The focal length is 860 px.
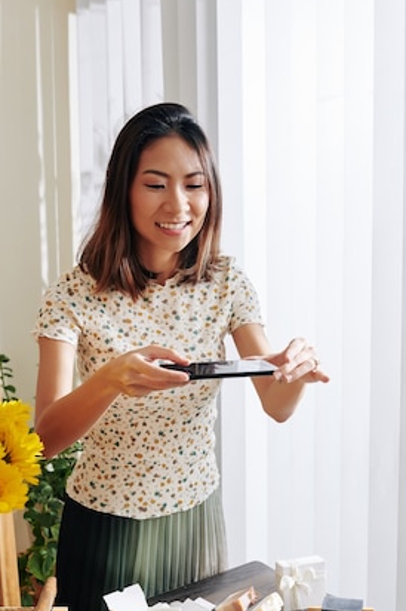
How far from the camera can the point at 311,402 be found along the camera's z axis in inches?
94.3

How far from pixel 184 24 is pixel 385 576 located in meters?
1.72

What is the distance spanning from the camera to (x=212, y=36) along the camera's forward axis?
2.61 meters

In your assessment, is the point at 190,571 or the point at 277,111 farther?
the point at 277,111

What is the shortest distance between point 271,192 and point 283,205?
5cm

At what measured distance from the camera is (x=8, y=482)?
1.01 metres

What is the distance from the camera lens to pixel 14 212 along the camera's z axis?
326 cm

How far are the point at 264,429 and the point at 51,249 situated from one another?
124cm

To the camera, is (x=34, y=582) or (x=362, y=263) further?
(x=34, y=582)

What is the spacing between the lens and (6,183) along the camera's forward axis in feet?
10.6

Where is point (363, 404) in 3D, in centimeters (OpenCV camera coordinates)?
(41, 25, 221)

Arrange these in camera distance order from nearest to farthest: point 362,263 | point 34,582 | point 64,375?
point 64,375
point 362,263
point 34,582

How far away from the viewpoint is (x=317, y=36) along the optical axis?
7.36 ft

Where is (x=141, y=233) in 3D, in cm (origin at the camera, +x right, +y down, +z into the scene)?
(-13, -15, 181)

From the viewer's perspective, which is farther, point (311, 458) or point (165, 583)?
point (311, 458)

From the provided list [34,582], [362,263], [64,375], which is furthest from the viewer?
[34,582]

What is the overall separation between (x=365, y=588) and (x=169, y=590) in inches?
32.9

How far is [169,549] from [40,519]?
1.24 metres

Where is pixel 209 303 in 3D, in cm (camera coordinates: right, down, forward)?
(1, 0, 188)

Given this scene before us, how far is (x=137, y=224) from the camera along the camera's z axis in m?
1.80

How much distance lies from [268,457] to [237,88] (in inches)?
42.7

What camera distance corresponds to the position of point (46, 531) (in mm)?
2947

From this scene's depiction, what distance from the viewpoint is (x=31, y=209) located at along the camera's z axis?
3309 mm
